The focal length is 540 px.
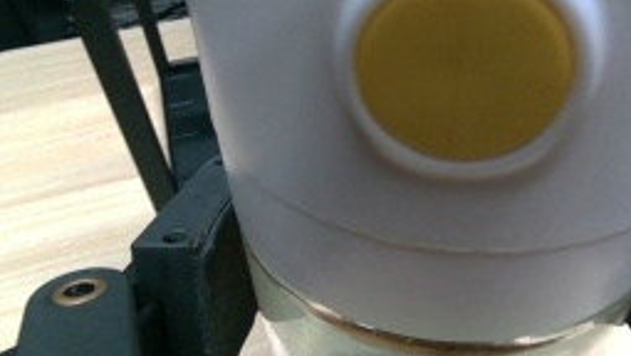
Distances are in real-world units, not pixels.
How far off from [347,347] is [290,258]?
0.046 ft

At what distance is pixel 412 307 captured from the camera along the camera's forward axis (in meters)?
0.061

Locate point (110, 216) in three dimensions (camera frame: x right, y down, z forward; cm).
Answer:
(-10.5, 2.0, 29.4)

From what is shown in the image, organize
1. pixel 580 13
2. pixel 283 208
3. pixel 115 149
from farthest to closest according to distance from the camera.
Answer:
1. pixel 115 149
2. pixel 283 208
3. pixel 580 13

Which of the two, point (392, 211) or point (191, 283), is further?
point (191, 283)

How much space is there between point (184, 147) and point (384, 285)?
280 mm

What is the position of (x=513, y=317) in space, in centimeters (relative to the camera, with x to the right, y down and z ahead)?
(2.3, 1.6, 6.0)

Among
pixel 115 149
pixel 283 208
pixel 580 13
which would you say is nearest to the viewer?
pixel 580 13

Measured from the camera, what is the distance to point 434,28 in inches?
1.64

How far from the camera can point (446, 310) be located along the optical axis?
0.060 m

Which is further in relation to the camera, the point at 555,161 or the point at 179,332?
the point at 179,332

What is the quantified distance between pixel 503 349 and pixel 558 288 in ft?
0.035

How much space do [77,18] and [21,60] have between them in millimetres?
335

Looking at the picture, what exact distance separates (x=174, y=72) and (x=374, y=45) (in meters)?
0.370

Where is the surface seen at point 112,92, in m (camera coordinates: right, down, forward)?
(-0.066, -0.028, 0.187)

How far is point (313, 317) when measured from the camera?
0.070 metres

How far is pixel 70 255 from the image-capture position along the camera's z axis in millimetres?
275

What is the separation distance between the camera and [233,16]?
0.050 m

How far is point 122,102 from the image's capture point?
190 mm

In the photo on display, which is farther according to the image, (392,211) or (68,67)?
(68,67)

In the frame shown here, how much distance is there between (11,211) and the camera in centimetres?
30.6

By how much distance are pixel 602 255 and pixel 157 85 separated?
385mm

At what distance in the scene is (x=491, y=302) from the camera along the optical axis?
0.058 metres
